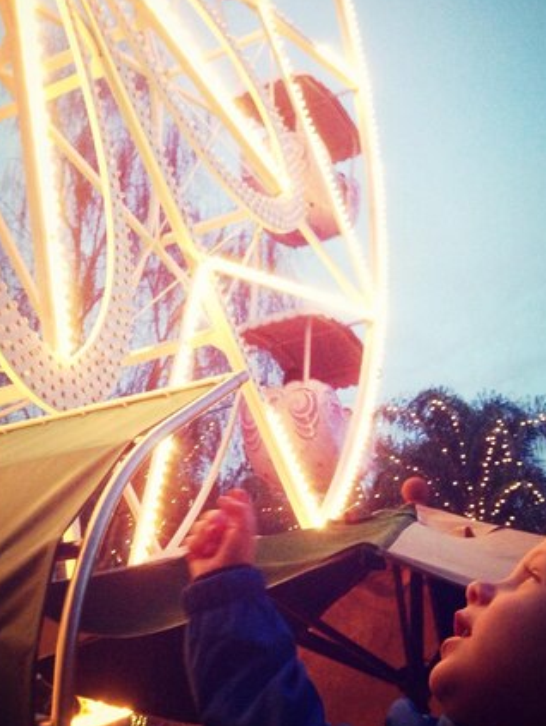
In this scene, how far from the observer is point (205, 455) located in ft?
64.3

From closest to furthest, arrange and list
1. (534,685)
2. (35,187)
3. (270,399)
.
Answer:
(534,685)
(35,187)
(270,399)

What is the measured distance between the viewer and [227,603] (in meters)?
1.45

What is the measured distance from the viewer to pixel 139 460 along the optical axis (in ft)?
9.58

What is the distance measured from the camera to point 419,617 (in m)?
4.13

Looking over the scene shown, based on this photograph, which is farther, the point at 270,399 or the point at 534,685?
the point at 270,399

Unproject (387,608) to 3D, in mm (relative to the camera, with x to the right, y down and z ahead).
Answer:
(888, 1912, 5056)

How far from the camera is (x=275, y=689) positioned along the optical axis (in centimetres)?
134

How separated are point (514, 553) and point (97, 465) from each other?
250 centimetres

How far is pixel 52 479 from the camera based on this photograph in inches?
124

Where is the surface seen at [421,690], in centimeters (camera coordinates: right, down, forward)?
(95, 209, 415)

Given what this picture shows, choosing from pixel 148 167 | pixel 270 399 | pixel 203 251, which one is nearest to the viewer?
pixel 148 167

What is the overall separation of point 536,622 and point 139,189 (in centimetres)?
1707

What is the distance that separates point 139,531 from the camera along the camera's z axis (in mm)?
5712

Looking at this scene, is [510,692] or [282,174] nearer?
[510,692]

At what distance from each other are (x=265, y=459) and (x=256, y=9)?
604 centimetres

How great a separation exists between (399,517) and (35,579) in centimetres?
219

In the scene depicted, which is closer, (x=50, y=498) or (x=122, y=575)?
(x=50, y=498)

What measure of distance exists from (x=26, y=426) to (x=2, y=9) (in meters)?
3.57

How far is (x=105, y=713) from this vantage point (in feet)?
20.9

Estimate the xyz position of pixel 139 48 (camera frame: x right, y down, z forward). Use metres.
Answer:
(-1.06, -2.49, 5.06)

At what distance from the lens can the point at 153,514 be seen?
5871mm

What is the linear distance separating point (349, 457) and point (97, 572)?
3.91 meters
